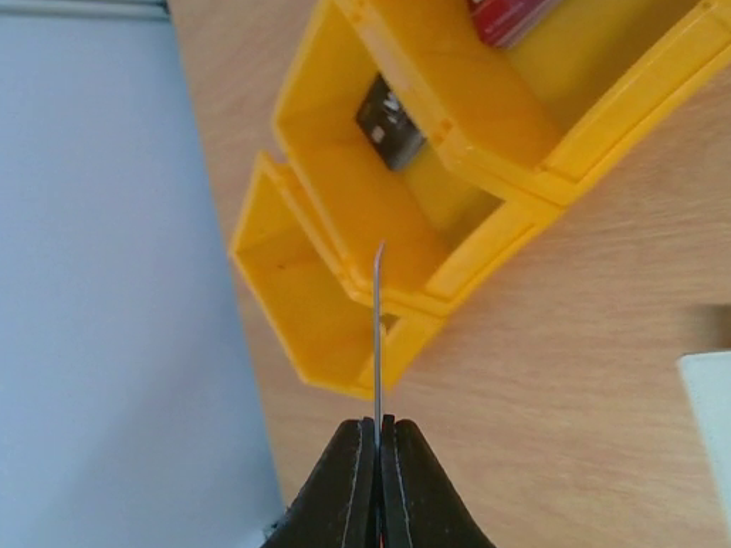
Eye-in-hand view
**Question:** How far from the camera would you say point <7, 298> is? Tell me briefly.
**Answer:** 621 mm.

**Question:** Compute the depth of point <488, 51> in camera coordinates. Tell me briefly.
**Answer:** That's 311 mm.

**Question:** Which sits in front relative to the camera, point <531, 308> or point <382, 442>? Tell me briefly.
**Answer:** Pretty sure it's point <382, 442>.

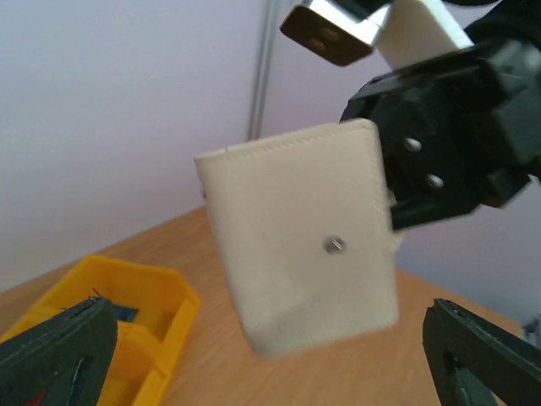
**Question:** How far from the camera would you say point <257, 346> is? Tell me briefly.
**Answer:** 159 mm.

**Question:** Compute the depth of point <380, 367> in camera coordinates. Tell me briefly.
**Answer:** That's 484 mm.

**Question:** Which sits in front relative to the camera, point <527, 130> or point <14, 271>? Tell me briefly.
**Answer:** Pretty sure it's point <527, 130>.

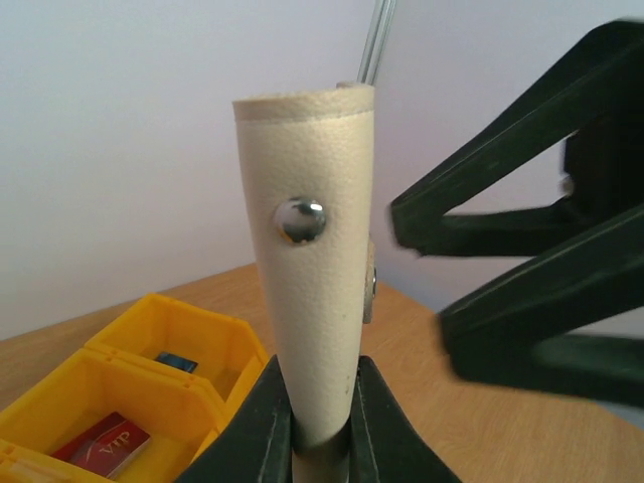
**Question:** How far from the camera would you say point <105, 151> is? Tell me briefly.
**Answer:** 495 mm.

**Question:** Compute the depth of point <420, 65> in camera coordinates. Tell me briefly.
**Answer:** That's 756 mm.

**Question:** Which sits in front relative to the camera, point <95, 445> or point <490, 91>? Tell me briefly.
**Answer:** Pretty sure it's point <95, 445>.

